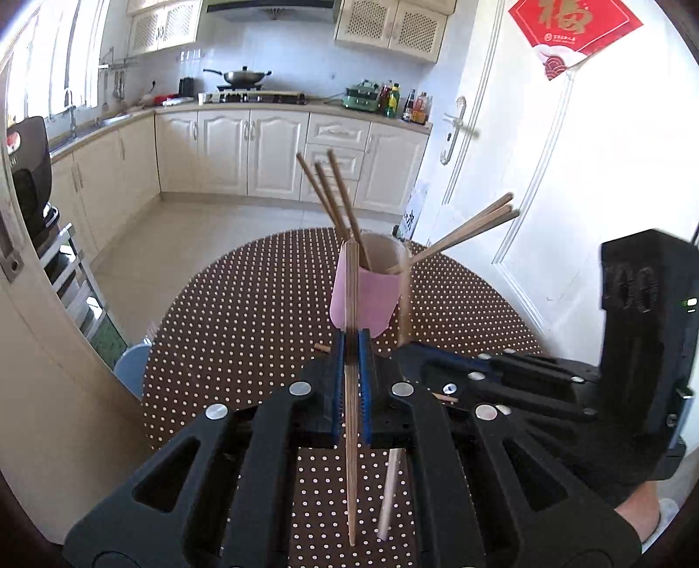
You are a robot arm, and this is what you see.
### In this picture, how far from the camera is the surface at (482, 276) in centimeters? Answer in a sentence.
The range from the camera to the surface at (482, 276) is 66.6 cm.

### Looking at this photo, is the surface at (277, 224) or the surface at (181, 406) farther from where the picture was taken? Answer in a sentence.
Between the surface at (277, 224) and the surface at (181, 406), the one lying at greater depth is the surface at (277, 224).

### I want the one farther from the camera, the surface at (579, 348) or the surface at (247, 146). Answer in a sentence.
Comparing how far the surface at (579, 348) and the surface at (247, 146) are from the camera, the farther is the surface at (247, 146).

